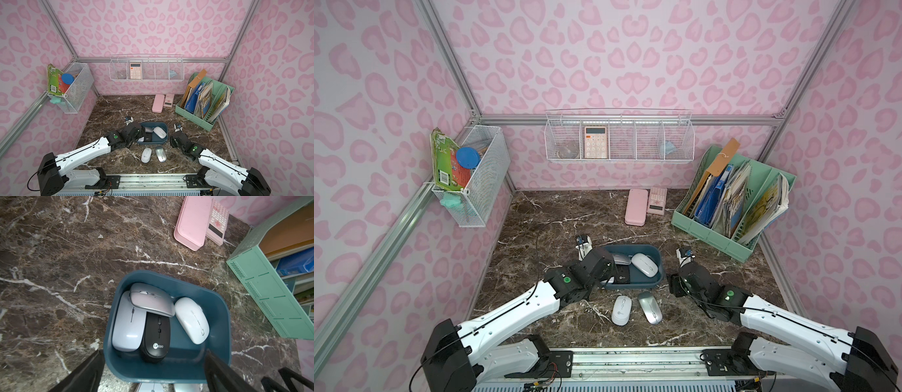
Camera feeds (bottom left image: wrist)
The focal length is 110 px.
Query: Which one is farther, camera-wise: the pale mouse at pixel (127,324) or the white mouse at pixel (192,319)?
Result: The white mouse
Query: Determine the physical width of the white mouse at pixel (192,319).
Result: 60 mm
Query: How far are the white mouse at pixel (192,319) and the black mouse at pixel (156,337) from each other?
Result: 91 mm
